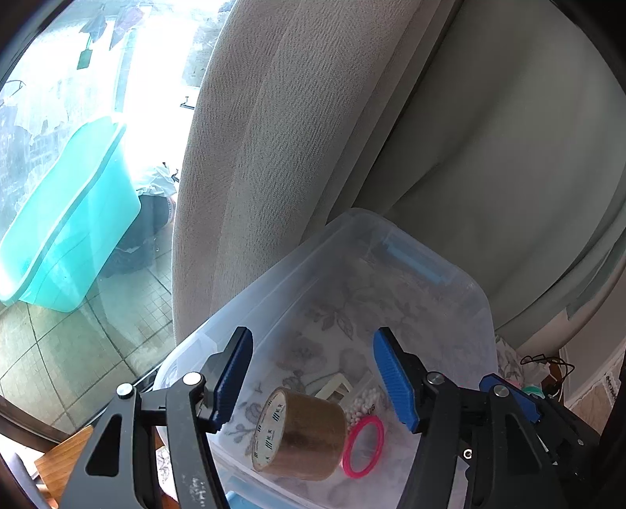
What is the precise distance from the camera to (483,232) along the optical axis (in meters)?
0.449

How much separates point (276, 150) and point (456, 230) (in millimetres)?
452

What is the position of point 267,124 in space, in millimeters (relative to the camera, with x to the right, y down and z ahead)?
(-38, -111, 182)

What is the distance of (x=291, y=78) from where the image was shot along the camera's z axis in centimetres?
15.9

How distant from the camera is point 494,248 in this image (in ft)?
1.466

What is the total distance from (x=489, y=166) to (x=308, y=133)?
0.407 metres

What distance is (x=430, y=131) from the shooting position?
406 mm

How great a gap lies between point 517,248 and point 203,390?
59.7cm

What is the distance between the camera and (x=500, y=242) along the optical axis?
16.97 inches

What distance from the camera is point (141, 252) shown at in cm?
89.8

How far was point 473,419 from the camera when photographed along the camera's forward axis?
58mm

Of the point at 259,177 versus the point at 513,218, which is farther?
the point at 513,218

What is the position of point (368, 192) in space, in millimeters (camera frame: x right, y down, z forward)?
(127, -142, 529)

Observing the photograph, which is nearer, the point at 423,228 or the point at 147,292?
the point at 423,228

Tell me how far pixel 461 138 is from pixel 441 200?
5.74 inches

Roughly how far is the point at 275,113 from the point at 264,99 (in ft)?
0.052

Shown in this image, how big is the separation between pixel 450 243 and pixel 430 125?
26.9cm

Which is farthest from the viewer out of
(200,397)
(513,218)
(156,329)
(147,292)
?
(147,292)

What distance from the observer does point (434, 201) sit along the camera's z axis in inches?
18.45

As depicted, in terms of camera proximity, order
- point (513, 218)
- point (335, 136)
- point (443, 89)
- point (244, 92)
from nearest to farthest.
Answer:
point (244, 92)
point (335, 136)
point (443, 89)
point (513, 218)

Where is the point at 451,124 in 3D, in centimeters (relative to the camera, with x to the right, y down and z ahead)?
(28.1, -26.9, 37.9)

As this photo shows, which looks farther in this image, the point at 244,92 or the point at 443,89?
the point at 443,89

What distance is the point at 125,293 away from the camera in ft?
2.522
